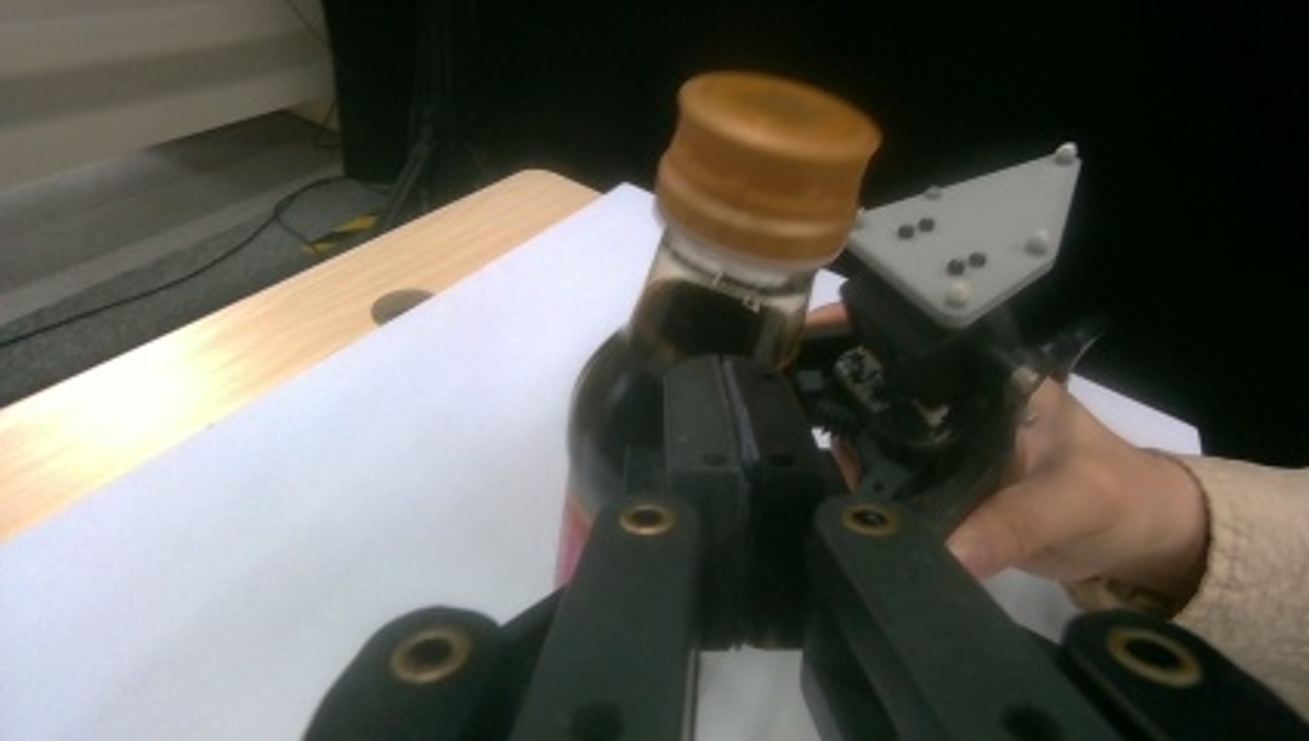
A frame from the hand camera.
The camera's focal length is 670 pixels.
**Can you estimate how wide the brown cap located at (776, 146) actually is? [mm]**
The estimated width of the brown cap located at (776, 146) is 35 mm.

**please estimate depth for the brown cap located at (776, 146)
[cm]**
From where the picture was taken, the brown cap located at (776, 146) is about 11.2 cm away.

